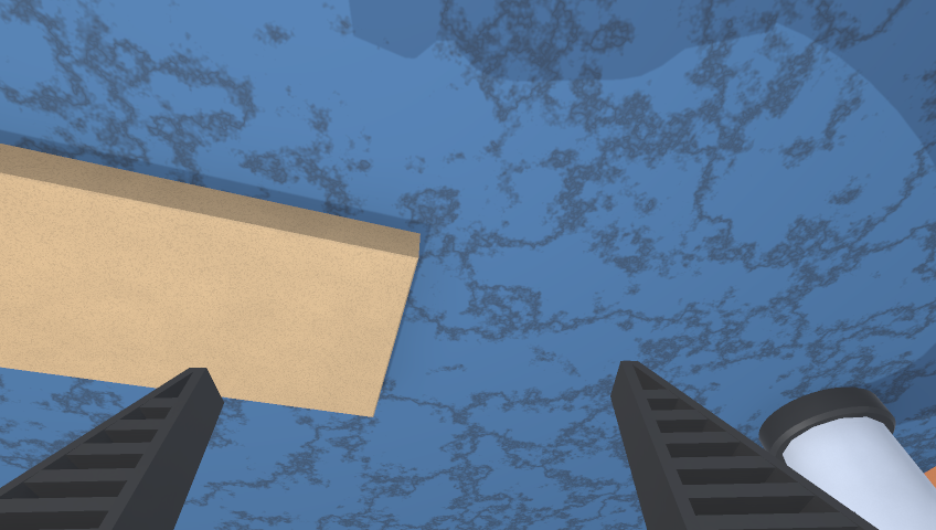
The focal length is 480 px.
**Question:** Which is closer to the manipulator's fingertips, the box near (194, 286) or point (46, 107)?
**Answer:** The box is the closer one.

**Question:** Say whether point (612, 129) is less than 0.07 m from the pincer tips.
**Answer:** no

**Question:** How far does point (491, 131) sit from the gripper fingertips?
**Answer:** 0.147 m, roughly.

